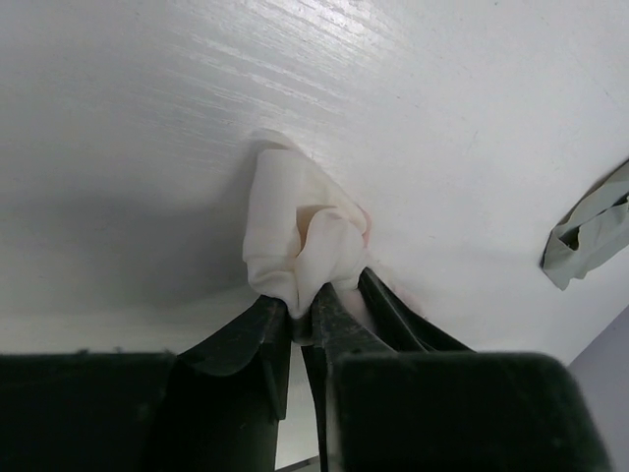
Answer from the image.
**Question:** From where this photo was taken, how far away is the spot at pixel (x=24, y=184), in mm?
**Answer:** 94 mm, roughly.

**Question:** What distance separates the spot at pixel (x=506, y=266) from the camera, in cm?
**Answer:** About 27.3 cm from the camera.

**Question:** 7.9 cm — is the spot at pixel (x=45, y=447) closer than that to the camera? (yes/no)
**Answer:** Yes

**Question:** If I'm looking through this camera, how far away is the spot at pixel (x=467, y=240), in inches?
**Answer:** Close to 8.7 in.

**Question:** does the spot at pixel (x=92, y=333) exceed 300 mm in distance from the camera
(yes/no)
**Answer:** No

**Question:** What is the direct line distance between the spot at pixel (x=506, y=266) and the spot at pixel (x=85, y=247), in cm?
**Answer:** Estimated: 26.0 cm.

